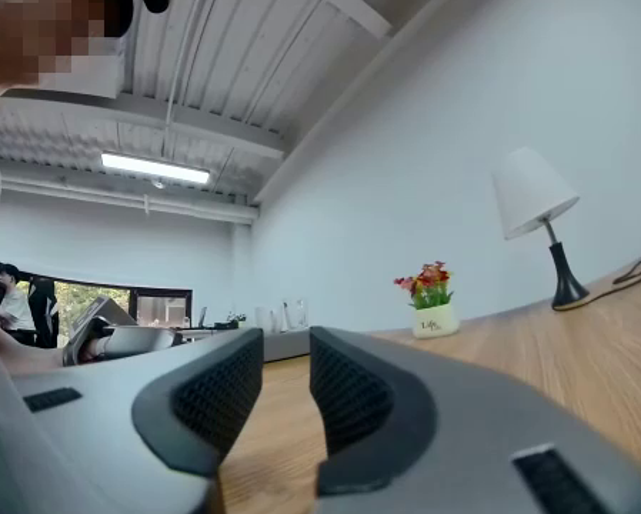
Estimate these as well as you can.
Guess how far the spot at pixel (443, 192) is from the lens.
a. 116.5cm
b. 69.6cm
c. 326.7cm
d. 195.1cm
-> a
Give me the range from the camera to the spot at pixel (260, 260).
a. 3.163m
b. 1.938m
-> a
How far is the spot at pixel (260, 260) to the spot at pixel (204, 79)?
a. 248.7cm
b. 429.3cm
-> a
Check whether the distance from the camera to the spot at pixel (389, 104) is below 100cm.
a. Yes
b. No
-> b
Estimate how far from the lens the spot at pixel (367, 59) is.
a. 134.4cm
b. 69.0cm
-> a
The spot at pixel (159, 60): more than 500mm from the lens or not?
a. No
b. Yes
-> b
